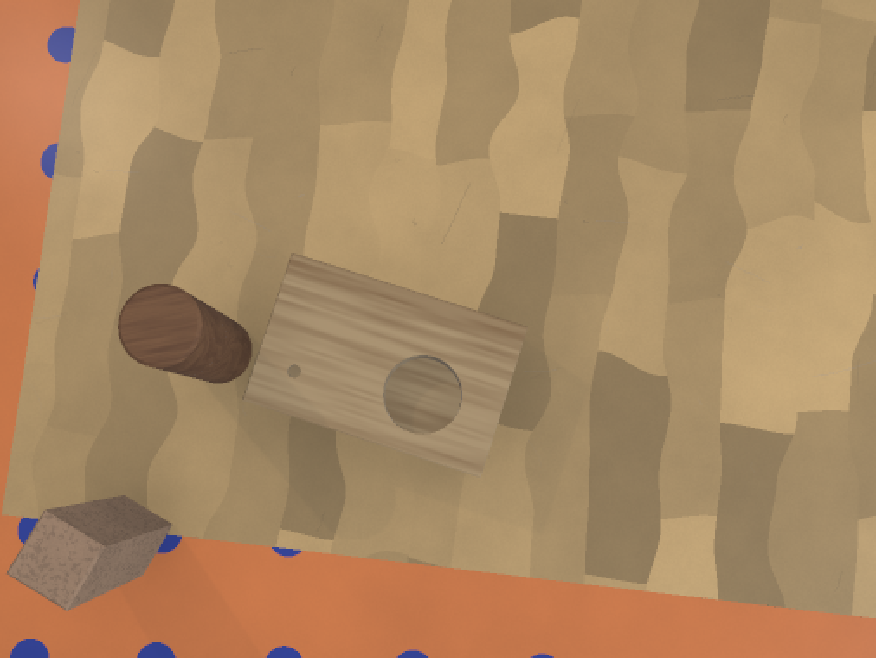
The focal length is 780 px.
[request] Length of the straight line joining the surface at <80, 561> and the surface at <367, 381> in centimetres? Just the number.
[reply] 11.3
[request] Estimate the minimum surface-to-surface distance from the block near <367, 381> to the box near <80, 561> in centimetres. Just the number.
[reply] 5.9
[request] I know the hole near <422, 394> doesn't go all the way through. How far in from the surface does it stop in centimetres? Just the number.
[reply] 1.2
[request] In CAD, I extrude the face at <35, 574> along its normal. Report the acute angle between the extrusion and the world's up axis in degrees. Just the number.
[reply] 0
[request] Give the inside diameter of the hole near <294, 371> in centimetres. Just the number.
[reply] 0.5
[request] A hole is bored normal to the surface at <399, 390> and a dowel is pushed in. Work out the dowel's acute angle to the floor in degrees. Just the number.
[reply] 90
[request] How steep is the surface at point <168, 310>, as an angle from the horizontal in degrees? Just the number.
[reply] 0
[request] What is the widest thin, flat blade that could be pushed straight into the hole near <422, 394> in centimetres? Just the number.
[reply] 2.9
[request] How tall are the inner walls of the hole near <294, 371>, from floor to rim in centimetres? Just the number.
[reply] 0.3
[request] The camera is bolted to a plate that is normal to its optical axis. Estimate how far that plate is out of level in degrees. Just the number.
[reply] 8
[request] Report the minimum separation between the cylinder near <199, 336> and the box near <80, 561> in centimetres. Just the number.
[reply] 5.6
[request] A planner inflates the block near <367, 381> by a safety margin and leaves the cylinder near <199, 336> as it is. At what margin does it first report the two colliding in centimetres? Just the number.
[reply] 0.8
